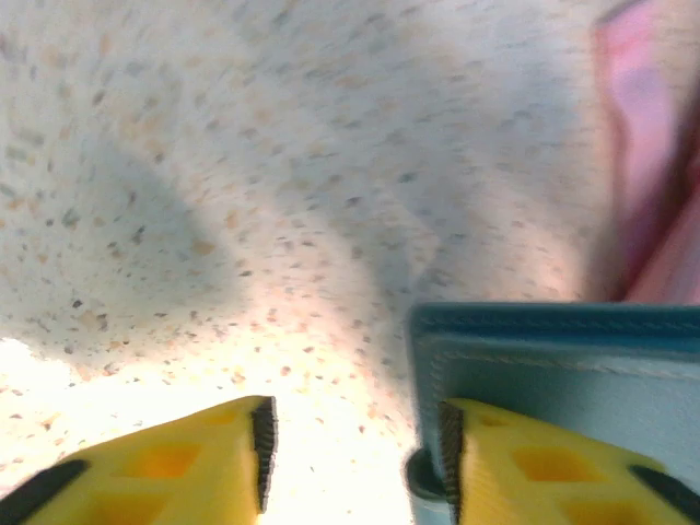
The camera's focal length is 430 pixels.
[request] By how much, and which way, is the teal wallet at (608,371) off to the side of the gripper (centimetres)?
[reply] Right: 4.4 cm.
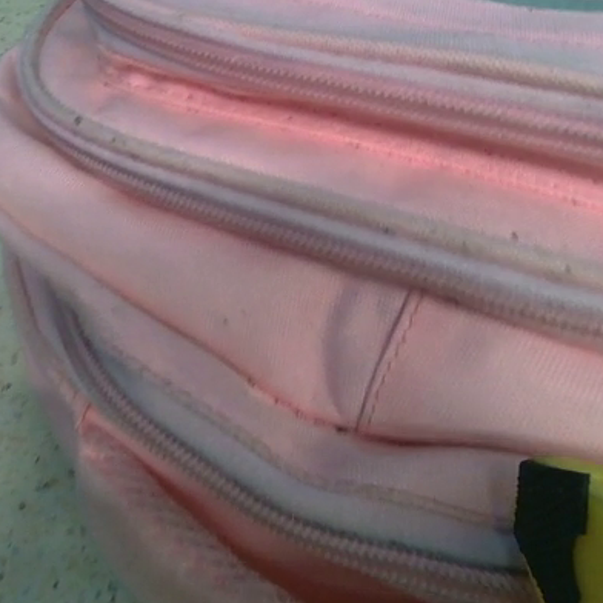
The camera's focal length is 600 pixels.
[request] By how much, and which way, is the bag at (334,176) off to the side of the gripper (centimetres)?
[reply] Right: 2.2 cm.
